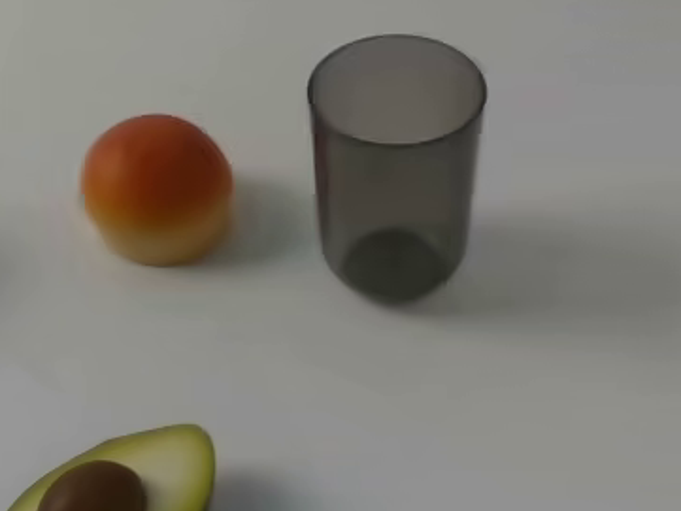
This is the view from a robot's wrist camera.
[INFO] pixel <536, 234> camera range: 0.515 meters
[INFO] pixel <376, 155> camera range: 0.410 meters
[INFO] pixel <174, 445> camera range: 0.404 meters
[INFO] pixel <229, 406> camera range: 0.451 meters
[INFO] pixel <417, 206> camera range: 0.434 meters
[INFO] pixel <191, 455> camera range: 0.400 meters
